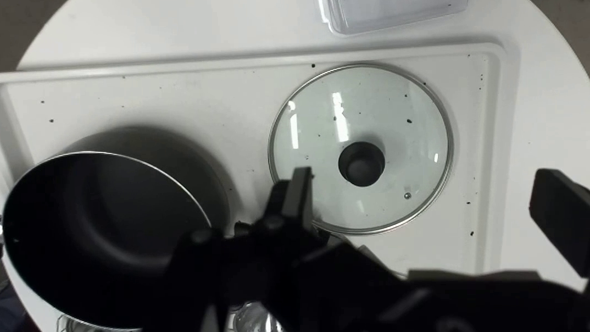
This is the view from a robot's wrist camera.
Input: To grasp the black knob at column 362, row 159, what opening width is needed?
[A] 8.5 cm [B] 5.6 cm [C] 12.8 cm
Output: B
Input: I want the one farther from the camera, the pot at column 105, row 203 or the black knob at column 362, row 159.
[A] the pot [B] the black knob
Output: A
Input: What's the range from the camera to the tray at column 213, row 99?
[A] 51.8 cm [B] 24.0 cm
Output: A
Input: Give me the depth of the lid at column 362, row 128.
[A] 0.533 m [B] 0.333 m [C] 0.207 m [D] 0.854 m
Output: A
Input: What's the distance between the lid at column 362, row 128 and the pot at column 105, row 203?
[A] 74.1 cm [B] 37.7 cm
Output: B
